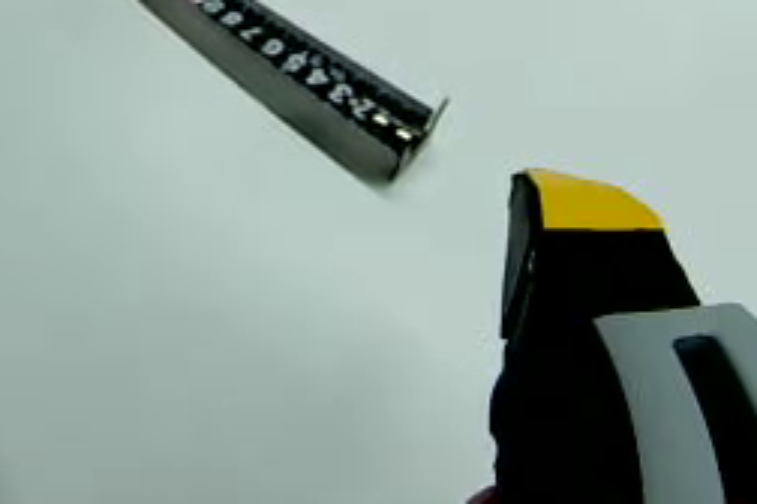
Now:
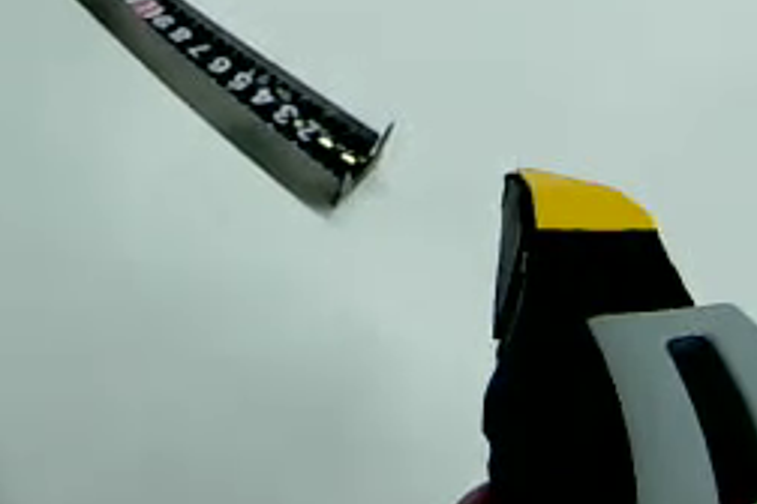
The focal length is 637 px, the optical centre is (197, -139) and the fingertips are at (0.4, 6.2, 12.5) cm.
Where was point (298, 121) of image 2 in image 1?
[354, 100]
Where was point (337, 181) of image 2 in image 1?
[396, 156]
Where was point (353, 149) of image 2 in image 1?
[408, 125]
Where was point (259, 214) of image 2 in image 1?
[308, 194]
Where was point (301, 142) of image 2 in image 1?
[358, 120]
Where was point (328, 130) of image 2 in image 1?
[383, 107]
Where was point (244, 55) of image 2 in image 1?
[296, 37]
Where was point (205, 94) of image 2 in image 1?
[259, 76]
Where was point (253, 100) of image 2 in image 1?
[308, 80]
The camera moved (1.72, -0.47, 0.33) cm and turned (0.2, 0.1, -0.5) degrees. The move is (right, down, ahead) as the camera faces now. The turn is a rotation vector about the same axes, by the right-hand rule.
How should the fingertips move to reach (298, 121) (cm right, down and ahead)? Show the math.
Same point in image 1: (354, 100)
Lens distortion: significant, but it mostly cancels in the depth
Corrected for the turn = (354, 100) rotated by (-0.2, -0.1, 0.5) degrees = (351, 104)
Shift in x = 351 − 298 = 53 px
Pixels from centre = 351 − 197 = 154 px
Depth = (focal length × move right − pixels from centre × move ahead) / shift = (637 × 1.72 − 154 × 0.33) / 53 = (1095.64 − 50.82) / 53 = 1044.82 / 53 = 19.7 cm
Right of the camera ≈ 3.4 cm
Down from the camera ≈ 8.7 cm
Offset = (right, down, depth) − fingertips = (3.4, 8.7, 19.7) − (0.4, 6.2, 12.5) = (3.0, 2.5, 7.2) cm
Between the fingers? no
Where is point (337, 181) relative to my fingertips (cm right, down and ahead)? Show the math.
Same point in image 1: (396, 156)
Lens distortion: too large to triangulate
Estimated depth ≈ 17.0 cm
Right of the camera ≈ 4.2 cm
Down from the camera ≈ 9.6 cm
Offset = (right, down, depth) − fingertips = (4.2, 9.6, 17.0) − (0.4, 6.2, 12.5) = (3.8, 3.4, 4.5) cm
Between the fingers? no
